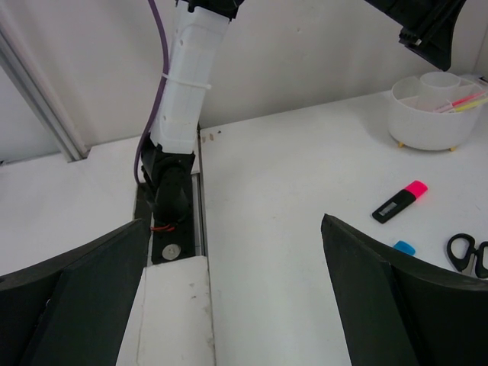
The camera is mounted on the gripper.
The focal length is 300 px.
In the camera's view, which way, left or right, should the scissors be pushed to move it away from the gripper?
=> right
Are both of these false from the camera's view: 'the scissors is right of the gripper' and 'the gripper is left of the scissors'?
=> no
